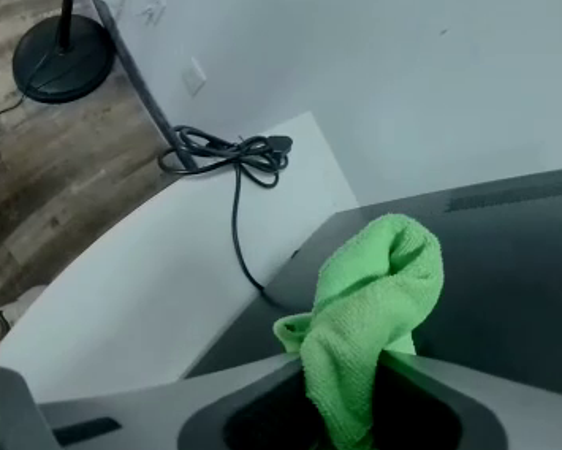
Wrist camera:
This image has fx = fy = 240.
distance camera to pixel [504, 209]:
15.5 centimeters.
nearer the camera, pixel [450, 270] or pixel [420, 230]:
Pixel [420, 230].
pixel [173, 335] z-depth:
23.6 centimeters.
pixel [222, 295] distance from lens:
27.8 centimeters.
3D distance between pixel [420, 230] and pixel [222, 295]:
23.8 centimeters.
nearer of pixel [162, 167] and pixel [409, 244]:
Pixel [409, 244].
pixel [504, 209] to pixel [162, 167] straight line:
34.2 centimeters.
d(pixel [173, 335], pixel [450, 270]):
26.6 centimeters.
